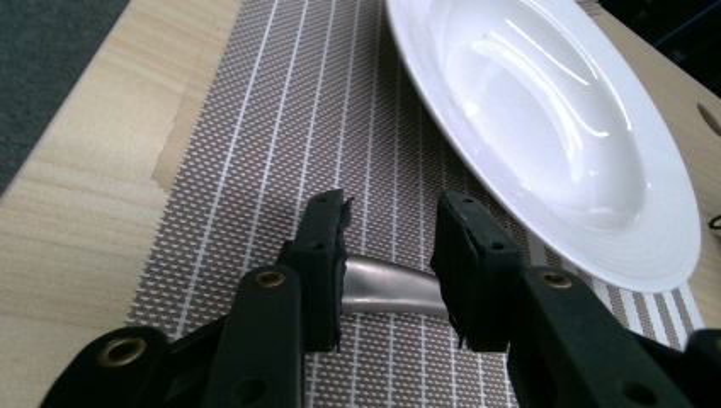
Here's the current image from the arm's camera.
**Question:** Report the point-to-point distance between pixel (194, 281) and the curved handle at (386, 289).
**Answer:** 5.2 centimetres

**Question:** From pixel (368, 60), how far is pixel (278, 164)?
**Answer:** 7.8 centimetres

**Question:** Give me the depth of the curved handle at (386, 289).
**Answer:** 10.1 centimetres

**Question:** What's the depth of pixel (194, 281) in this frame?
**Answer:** 9.9 centimetres

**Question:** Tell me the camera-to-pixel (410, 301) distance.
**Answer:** 10.4 centimetres

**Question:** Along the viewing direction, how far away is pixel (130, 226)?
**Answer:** 9.7 centimetres

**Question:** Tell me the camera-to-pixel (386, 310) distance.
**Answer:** 10.5 centimetres

